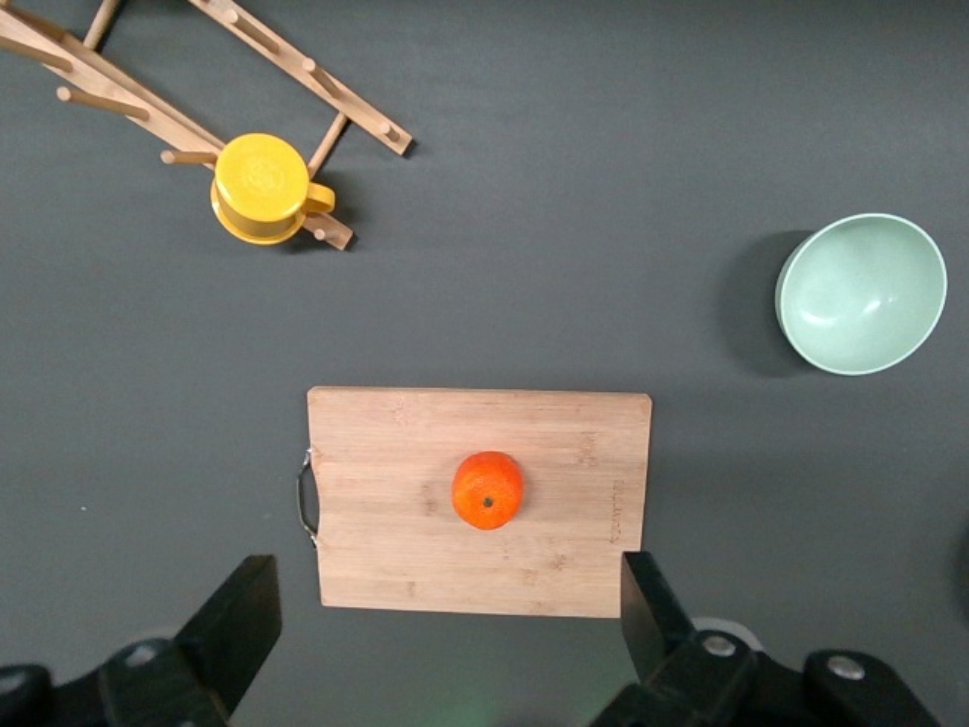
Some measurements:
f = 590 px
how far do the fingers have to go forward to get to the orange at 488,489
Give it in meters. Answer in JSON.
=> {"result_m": 0.353}
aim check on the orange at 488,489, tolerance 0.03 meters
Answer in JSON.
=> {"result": false}
